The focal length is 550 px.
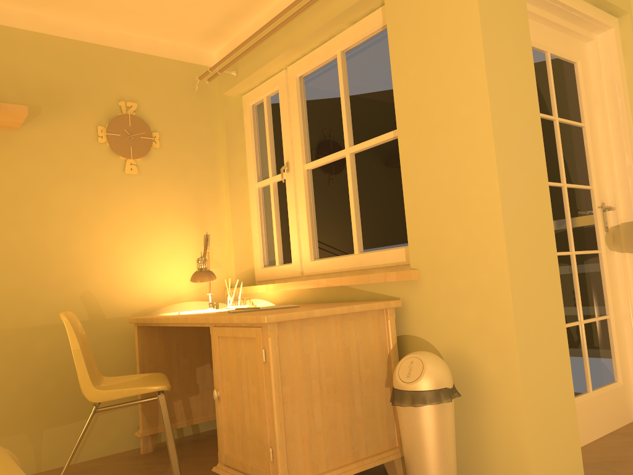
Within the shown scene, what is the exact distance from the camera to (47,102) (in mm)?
2964

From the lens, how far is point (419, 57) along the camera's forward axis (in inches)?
88.6

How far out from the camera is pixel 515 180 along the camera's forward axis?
6.66 feet

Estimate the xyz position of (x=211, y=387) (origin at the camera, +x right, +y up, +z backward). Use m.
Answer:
(-0.61, -0.86, -3.16)

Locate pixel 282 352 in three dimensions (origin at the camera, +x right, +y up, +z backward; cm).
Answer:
(-12, -41, -196)

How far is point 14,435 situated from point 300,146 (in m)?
2.08

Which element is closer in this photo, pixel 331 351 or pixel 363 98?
pixel 331 351

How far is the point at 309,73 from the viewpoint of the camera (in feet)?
10.2

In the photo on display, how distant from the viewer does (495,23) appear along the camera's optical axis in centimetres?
208

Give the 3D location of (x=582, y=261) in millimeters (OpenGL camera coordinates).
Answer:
(1300, -119, -2678)

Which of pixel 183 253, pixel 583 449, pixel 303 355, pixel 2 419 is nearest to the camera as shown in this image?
pixel 303 355

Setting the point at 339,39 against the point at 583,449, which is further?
the point at 339,39

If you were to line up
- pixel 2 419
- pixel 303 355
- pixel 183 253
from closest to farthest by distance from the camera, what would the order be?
pixel 303 355
pixel 2 419
pixel 183 253

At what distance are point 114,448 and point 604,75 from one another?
3301mm

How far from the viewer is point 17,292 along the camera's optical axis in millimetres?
2764

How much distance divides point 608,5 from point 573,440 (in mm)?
2138

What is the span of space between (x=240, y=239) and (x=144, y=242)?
0.61 meters

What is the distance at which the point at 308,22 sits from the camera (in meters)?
2.84

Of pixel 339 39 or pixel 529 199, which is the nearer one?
pixel 529 199

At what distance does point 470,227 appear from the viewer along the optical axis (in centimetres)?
206

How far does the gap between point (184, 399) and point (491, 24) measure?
7.92ft

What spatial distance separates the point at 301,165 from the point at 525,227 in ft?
4.70

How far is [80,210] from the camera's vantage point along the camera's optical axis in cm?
300
